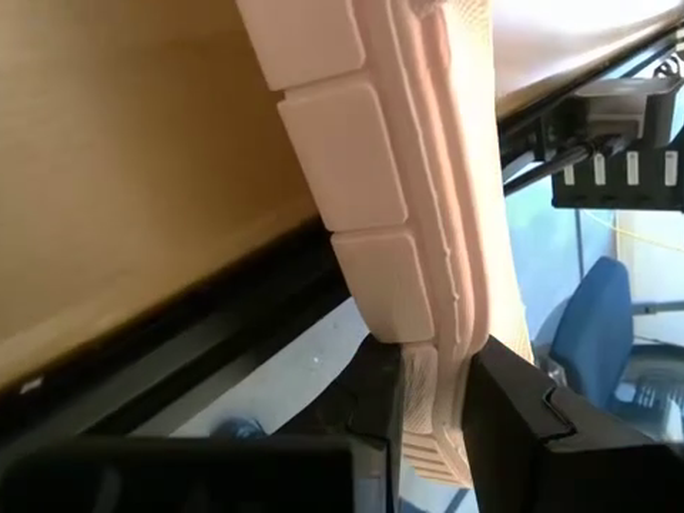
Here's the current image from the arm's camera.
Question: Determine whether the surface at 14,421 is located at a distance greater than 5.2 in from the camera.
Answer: no

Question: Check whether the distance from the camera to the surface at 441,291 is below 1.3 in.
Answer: no

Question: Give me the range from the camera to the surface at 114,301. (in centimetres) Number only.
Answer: 9.7

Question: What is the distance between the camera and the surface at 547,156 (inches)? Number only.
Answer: 8.5

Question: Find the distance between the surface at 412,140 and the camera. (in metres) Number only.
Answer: 0.074

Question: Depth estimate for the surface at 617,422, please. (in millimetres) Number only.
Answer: 59

